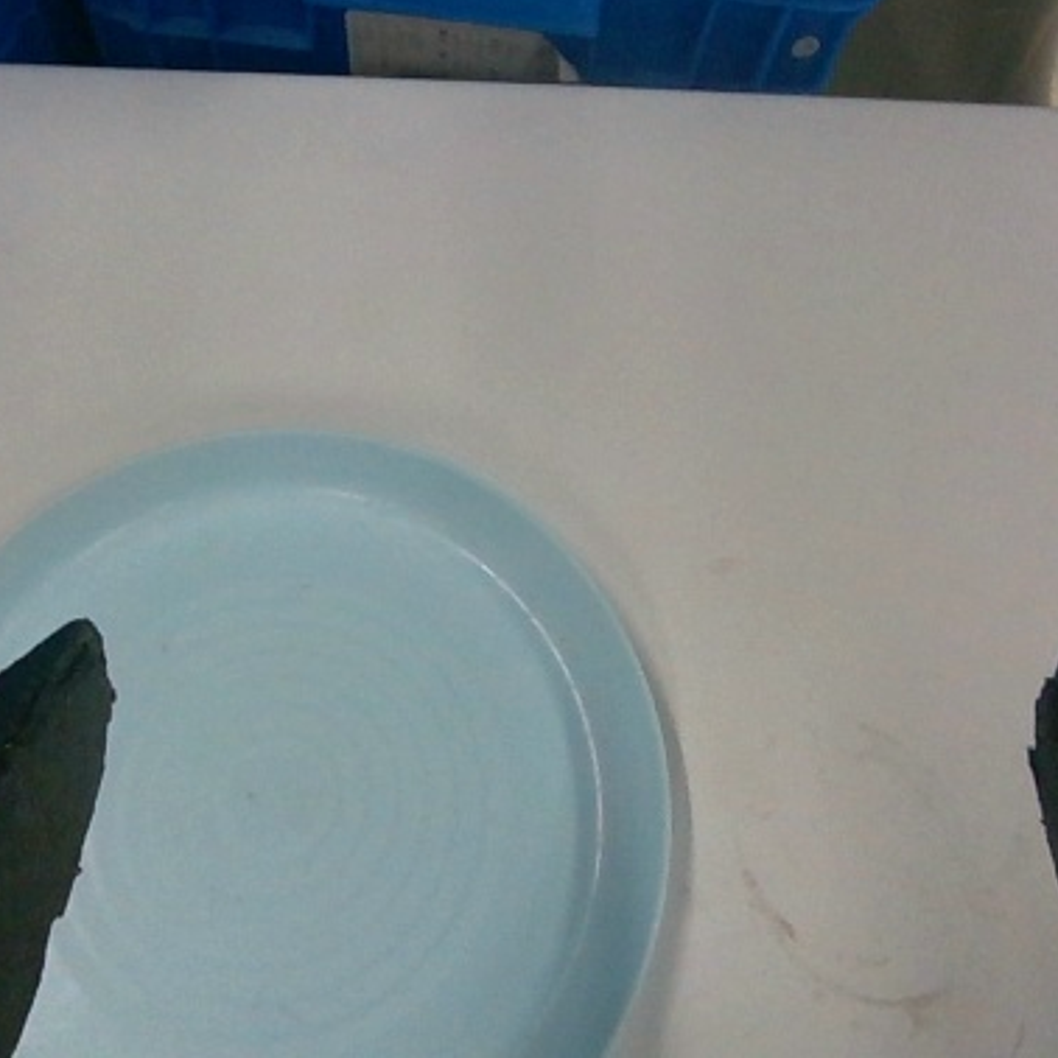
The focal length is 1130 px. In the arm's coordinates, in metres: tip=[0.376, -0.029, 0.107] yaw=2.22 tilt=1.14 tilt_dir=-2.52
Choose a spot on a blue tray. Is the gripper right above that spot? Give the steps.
Blue tray: pixel (317, 751)
Going straight down, the gripper lands at: (453, 973)
Offset right in the image ≈ -0.034 m
Offset up in the image ≈ 0.047 m
Image right, in the arm's axes = (cos(yaw), sin(yaw)) = (cos(2.22), sin(2.22)) = (-0.605, 0.797)
Image up, in the arm's axes = (-sin(yaw), cos(yaw)) = (-0.797, -0.605)
Move = offset right · image right + offset up · image up = -0.034 · (-0.605, 0.797) + 0.047 · (-0.797, -0.605) = (-0.017, -0.056) m
New position = tip + move = (0.376, -0.029) + (-0.017, -0.056) = (0.359, -0.085) m
Length of the move = √((-0.017)² + (-0.056)²) = 0.059 m
Lined up (within 0.02 m)? 0.059 ≥ 0.02, so no
